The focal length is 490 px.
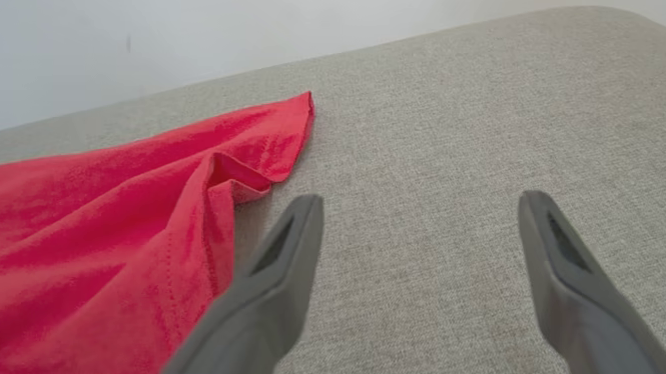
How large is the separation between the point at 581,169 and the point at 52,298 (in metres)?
0.227

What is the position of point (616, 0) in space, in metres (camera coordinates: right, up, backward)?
(0.375, 0.251, -0.583)

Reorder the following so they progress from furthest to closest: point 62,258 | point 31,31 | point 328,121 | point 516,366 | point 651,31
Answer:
point 31,31
point 651,31
point 328,121
point 62,258
point 516,366

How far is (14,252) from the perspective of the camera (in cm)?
21.7

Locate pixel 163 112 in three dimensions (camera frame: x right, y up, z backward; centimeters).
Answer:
(-12.1, 5.5, -38.6)

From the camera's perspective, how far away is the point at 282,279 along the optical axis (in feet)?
0.296

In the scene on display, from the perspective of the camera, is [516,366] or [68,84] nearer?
[516,366]

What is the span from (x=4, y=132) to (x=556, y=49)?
17.30 inches

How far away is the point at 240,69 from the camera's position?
61.3 cm

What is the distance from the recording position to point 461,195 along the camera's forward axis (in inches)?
9.09

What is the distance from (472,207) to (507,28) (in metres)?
0.251

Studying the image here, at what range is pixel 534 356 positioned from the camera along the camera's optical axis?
16.4cm

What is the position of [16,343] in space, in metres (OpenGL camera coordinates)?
(-0.106, -0.053, -0.191)

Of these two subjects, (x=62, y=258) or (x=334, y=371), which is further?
(x=62, y=258)

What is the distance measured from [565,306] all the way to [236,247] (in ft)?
0.587

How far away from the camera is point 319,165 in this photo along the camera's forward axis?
0.902 feet

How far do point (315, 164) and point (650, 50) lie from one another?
264 millimetres

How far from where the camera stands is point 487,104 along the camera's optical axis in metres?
0.293

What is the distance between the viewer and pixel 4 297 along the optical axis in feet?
0.642

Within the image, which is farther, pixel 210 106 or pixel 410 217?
pixel 210 106

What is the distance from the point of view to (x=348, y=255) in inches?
8.58

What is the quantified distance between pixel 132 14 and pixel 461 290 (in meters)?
0.518

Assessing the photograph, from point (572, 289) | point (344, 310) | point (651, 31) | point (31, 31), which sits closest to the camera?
point (572, 289)
